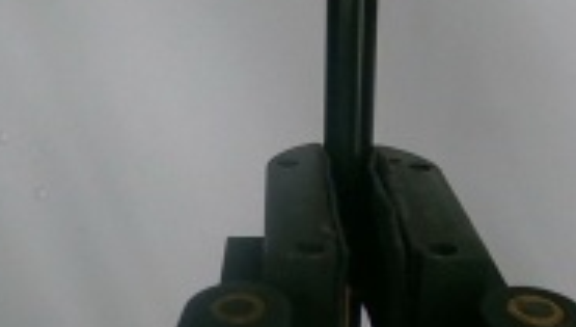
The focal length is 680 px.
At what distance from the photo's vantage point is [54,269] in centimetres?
21.3

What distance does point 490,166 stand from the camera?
0.218 meters

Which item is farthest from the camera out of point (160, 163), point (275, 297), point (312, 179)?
point (160, 163)

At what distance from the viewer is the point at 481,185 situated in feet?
0.711

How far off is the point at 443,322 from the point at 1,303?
17.6 cm

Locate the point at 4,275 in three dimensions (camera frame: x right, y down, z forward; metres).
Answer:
(-0.089, 0.036, 0.213)

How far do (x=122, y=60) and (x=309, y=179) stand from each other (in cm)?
14.5

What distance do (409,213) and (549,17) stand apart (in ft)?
0.548

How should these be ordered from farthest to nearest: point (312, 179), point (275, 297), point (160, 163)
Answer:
point (160, 163)
point (312, 179)
point (275, 297)

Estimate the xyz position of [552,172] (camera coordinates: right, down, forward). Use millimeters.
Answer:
(85, 3, 217)

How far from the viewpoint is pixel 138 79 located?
0.722 ft

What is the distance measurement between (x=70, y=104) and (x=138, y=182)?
0.034 meters

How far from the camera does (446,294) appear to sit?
7.3cm

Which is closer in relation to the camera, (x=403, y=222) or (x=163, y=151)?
(x=403, y=222)

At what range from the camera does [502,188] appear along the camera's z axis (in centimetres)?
21.7

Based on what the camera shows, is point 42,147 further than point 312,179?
Yes

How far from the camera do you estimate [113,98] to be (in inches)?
8.63

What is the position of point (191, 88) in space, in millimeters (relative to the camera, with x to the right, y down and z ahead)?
(-31, -24, 220)

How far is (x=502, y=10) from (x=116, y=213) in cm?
14.2

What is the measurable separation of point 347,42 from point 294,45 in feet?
0.451

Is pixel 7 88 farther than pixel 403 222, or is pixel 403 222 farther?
pixel 7 88

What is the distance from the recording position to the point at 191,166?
0.217 metres

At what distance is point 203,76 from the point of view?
220mm
